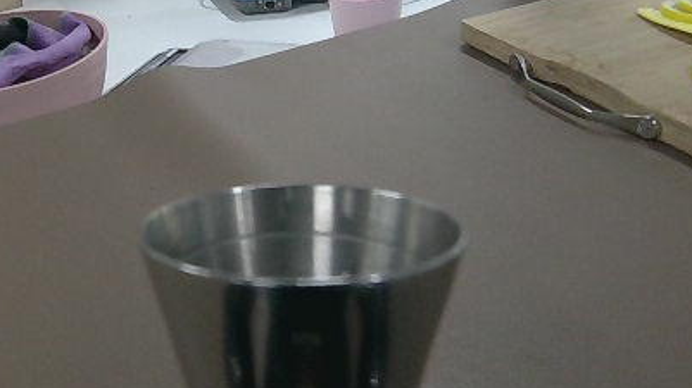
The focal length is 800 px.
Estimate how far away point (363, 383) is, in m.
0.172
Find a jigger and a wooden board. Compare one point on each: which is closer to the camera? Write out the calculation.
Jigger: at (304, 294), depth ≈ 16.2 cm
Wooden board: at (584, 40), depth ≈ 53.3 cm
Depths: 16.2 < 53.3
Closer to the camera: jigger
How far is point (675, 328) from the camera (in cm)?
31.6
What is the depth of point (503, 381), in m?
0.301
